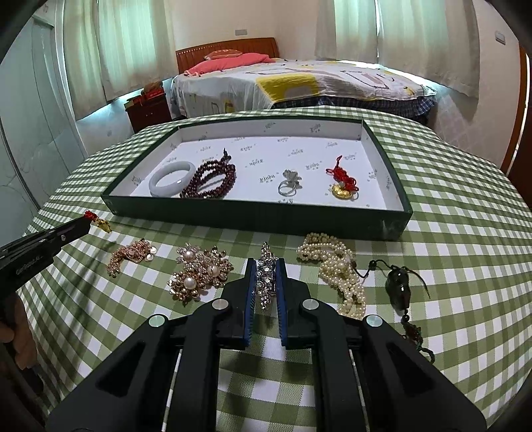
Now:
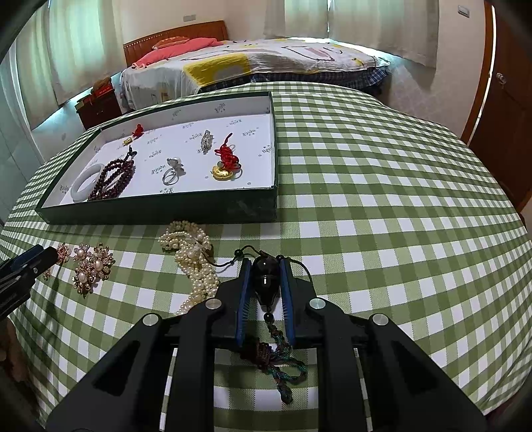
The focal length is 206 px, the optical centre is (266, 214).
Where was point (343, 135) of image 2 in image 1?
[424, 169]
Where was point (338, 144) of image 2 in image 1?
[424, 178]
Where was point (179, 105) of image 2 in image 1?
[273, 118]
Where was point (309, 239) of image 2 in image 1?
[421, 257]
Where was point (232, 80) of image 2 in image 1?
[300, 100]
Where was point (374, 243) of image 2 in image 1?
[460, 263]
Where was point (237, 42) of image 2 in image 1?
[289, 60]
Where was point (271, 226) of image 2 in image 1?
[394, 244]
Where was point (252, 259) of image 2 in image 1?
[387, 272]
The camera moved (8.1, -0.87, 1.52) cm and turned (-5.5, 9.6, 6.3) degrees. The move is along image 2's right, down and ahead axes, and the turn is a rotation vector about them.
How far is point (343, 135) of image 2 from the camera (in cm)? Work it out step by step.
Same point in image 1: (424, 169)
Lens distortion: too large to triangulate
Estimated depth: about 24.0 cm
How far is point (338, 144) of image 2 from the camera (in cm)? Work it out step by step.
Same point in image 1: (424, 178)
Lens distortion: too large to triangulate
Estimated depth: about 22.5 cm
